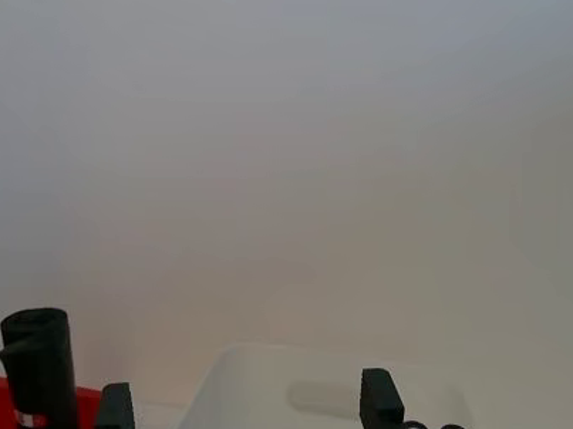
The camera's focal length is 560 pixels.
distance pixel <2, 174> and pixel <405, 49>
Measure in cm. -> ~38.7 centimeters.
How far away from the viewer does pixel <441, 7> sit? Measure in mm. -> ~453 millimeters.
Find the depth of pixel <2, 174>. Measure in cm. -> ~51.9 centimeters.
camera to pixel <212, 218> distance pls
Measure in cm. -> ~51.4 centimeters.
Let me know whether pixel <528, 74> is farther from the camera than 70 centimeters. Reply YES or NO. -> NO.
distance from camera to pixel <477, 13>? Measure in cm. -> ~45.3 centimeters.
